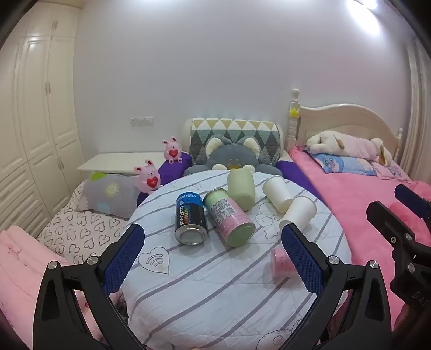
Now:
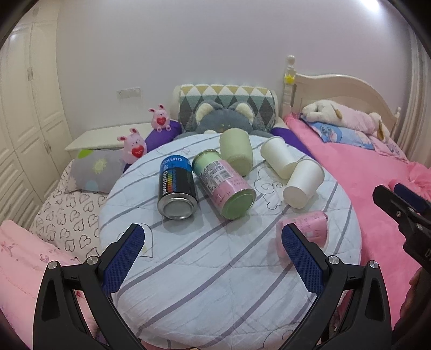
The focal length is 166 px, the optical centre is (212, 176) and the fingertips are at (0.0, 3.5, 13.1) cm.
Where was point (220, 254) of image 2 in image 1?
[224, 274]
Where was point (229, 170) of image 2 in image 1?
[234, 206]
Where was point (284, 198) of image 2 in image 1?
[279, 229]
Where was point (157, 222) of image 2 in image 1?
[174, 246]
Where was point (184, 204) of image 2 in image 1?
[197, 233]
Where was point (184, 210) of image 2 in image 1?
[196, 238]
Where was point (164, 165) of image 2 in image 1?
[180, 200]
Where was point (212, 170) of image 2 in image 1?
[220, 206]
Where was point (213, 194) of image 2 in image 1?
[220, 226]
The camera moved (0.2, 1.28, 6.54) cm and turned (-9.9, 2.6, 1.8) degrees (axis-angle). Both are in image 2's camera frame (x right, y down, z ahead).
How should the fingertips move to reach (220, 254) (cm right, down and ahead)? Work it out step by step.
Match in image 1: (224, 274)
Lens distortion: too large to triangulate
Depth ≈ 22.2 cm
Right of the camera ≈ 1.3 cm
Down from the camera ≈ 11.3 cm
From the fingertips = (right, down, depth) - fingertips = (1.3, 11.3, 22.2) - (0.0, 3.5, 13.1) = (1.3, 7.8, 9.1) cm
Would closing now pinch that exact spot? no
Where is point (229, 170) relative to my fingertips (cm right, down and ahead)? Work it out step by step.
Match in image 1: (234, 206)
Lens distortion: small
Corrected for the turn = (234, 206) rotated by (9.9, -2.6, -1.8) degrees = (227, 176)
Shift in y = 176 - 170 = 6 px, too small to triangulate
Depth ≈ 28.0 cm
Right of the camera ≈ 3.0 cm
Down from the camera ≈ -1.2 cm
From the fingertips = (right, down, depth) - fingertips = (3.0, -1.2, 28.0) - (0.0, 3.5, 13.1) = (3.0, -4.7, 14.9) cm
Would closing now pinch that exact spot? no
